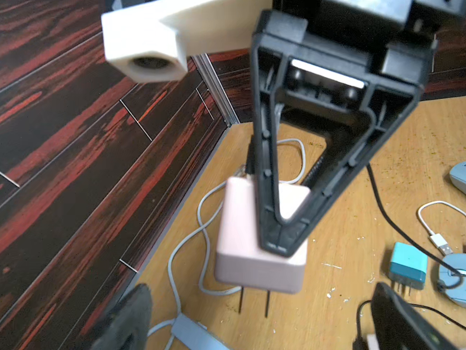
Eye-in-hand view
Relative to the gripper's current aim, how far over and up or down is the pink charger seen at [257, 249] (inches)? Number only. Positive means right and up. (+0.0, +0.4)
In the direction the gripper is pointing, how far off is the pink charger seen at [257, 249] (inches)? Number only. 0.5
